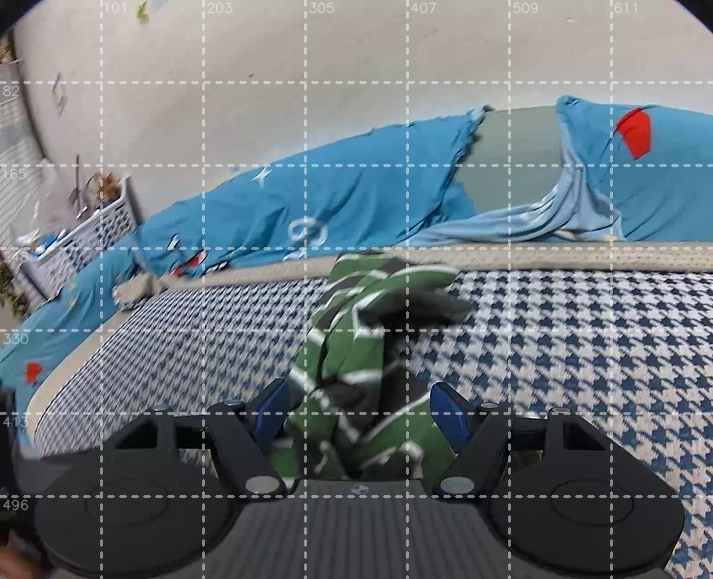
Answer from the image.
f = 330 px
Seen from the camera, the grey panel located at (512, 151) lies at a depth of 31.6 cm.
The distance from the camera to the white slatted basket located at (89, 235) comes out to 69.3 cm.
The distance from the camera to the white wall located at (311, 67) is 41.7 cm.
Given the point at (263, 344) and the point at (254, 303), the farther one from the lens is the point at (254, 303).
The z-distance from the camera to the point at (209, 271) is 62.7 cm.
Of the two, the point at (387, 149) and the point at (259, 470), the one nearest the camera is the point at (259, 470).
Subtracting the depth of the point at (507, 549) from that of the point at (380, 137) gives 35.6 cm.
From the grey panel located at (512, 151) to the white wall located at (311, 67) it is 33.5 cm.
